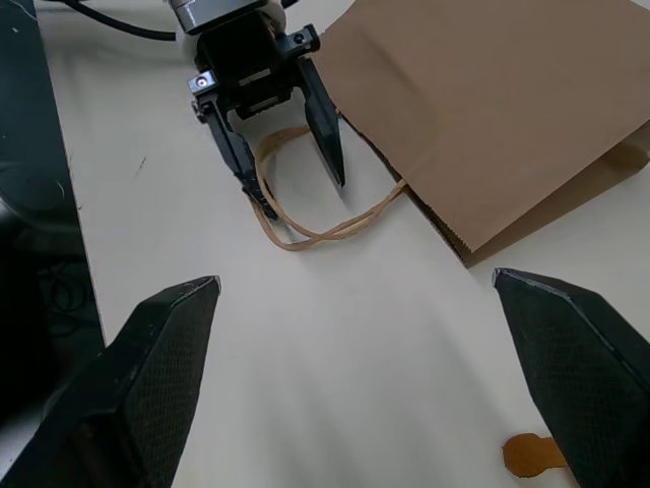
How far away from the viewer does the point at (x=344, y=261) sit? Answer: Around 22.1 cm
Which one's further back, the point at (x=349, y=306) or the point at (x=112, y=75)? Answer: The point at (x=112, y=75)
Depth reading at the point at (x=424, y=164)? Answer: Around 23.6 cm
